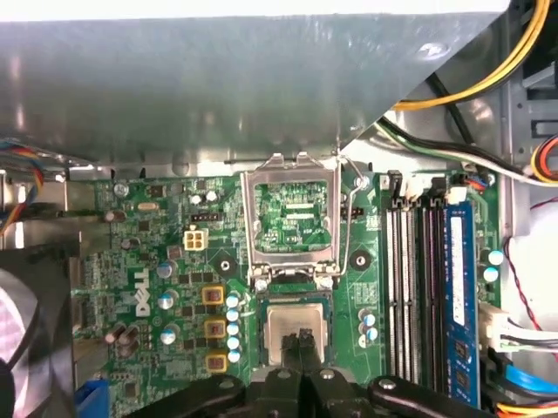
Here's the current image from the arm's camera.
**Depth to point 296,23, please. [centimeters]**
5.3 cm.

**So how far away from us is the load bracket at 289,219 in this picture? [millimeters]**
192 mm.

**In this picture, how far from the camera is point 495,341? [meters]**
0.172 m.

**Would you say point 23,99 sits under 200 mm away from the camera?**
Yes.

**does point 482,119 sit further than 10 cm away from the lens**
Yes.

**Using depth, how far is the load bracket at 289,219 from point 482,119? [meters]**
0.131 m.

